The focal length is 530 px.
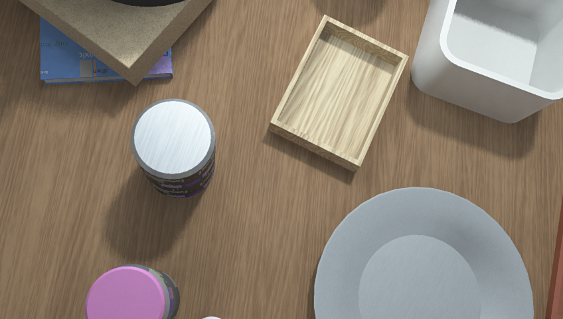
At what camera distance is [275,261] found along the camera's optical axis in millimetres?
556

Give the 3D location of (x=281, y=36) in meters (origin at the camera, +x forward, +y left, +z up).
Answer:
(0.618, 0.000, 0.145)

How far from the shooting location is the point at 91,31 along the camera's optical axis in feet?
1.711

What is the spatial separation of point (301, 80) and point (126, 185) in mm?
226

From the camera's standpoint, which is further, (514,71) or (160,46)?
(514,71)

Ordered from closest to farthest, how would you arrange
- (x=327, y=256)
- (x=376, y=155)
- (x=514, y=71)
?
(x=327, y=256) < (x=376, y=155) < (x=514, y=71)

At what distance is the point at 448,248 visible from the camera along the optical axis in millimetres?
579

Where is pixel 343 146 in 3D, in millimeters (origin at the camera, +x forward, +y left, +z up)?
(592, -70, 15)

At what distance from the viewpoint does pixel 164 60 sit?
576 millimetres

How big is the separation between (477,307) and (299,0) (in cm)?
40.2

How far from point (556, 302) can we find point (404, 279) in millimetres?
170

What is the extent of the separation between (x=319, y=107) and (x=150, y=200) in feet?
0.696

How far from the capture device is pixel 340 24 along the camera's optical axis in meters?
0.600

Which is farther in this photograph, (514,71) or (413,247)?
(514,71)

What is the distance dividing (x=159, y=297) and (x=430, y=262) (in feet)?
1.026

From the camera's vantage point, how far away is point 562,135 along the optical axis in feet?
2.078

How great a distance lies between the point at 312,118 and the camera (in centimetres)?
59.5

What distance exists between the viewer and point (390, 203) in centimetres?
56.9

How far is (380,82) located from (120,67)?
291mm

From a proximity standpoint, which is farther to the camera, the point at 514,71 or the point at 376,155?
the point at 514,71

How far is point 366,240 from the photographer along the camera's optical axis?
56.4 centimetres

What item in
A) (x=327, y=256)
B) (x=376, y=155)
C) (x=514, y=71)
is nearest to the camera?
(x=327, y=256)

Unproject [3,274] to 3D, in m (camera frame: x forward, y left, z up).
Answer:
(0.520, 0.275, -0.114)
